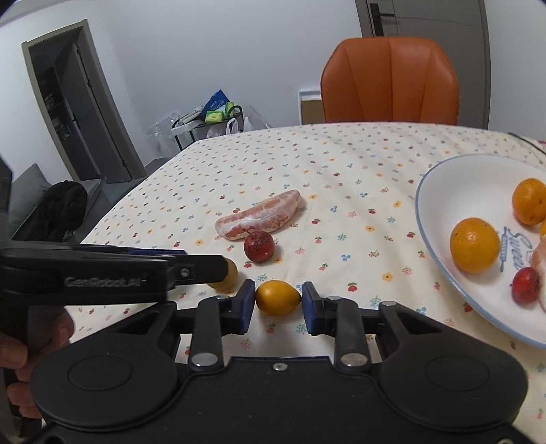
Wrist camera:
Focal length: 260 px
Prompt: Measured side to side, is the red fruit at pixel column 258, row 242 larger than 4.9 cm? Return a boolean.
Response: false

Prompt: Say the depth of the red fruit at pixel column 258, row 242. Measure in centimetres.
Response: Somewhere near 20.3 cm.

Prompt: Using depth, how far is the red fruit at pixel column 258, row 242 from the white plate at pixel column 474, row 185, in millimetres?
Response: I'd say 210 mm.

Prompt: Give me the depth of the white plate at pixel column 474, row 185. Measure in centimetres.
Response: Estimated at 18.9 cm.

